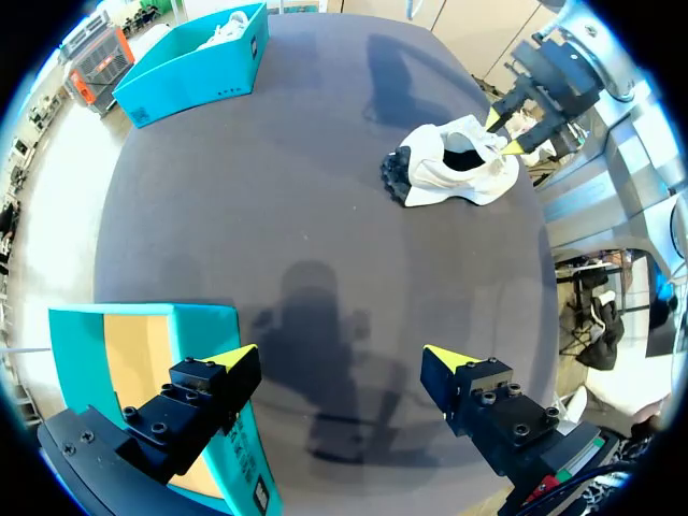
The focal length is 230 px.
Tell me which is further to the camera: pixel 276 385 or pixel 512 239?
pixel 512 239

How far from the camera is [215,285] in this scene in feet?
0.88

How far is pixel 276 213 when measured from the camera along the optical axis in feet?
0.98

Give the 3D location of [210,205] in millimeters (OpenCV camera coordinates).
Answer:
(-194, -84, 287)

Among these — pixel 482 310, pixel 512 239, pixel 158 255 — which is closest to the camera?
pixel 158 255

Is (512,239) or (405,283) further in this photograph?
(512,239)

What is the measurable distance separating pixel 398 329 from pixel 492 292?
0.18 meters

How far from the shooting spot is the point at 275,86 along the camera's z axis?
0.35 meters

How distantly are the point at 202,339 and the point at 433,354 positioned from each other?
0.600ft

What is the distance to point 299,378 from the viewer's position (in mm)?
261

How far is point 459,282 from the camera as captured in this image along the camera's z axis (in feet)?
1.03

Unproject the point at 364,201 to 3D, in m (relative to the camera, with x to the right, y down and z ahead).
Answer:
(0.032, -0.088, 0.317)

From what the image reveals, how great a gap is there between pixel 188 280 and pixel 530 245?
0.61 meters

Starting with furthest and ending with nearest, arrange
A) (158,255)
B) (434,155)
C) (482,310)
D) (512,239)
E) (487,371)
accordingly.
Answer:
(512,239), (482,310), (158,255), (434,155), (487,371)

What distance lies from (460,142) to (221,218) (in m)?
0.38

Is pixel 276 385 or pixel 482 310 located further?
pixel 482 310

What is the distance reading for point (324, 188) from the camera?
313 millimetres

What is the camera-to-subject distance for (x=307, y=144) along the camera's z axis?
1.065ft

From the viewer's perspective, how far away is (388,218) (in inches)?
12.47

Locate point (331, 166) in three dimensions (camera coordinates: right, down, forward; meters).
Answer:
(-0.016, -0.146, 0.322)

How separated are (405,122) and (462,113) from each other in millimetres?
193

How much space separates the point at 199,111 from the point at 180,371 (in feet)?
1.61

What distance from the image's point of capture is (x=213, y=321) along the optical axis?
0.640ft
